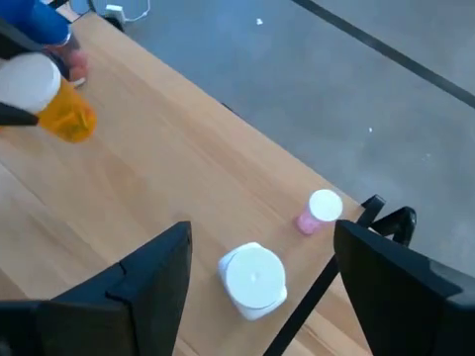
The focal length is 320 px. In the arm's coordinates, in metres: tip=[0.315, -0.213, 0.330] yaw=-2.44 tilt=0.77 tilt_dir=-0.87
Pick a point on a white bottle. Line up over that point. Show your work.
White bottle: pixel (253, 280)
Spot straight below the gripper: (253, 274)
Offset right in the image ≈ 0.000 m
Offset up in the image ≈ -0.004 m
Image right, in the arm's axes = (cos(yaw), sin(yaw)) = (cos(-2.44), sin(-2.44)) = (-0.764, -0.645)
Image up, in the arm's axes = (-sin(yaw), cos(yaw)) = (0.645, -0.764)
Move = offset right × image right + offset up × image up = 0.000 × (-0.764, -0.645) + (-0.004) × (0.645, -0.764) = (-0.003, 0.003) m
Goal = tip + move = (0.315, -0.213) + (-0.003, 0.003) = (0.312, -0.210) m
Distance to move = √((-0.003)² + 0.003²) = 0.004 m
Lined up to begin with (within 0.02 m)? 0.004 < 0.02, so yes
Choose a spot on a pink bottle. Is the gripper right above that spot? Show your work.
Pink bottle: pixel (319, 211)
Spot straight below the gripper: (253, 274)
Offset right in the image ≈ 0.053 m
Offset up in the image ≈ 0.050 m
Image right, in the arm's axes = (cos(yaw), sin(yaw)) = (cos(-2.44), sin(-2.44)) = (-0.764, -0.645)
Image up, in the arm's axes = (-sin(yaw), cos(yaw)) = (0.645, -0.764)
Move = offset right × image right + offset up × image up = 0.053 × (-0.764, -0.645) + 0.050 × (0.645, -0.764) = (-0.008, -0.072) m
Goal = tip + move = (0.315, -0.213) + (-0.008, -0.072) = (0.307, -0.285) m
Distance to move = √((-0.008)² + (-0.072)²) = 0.072 m
Lined up (within 0.02 m)? 0.072 ≥ 0.02, so no
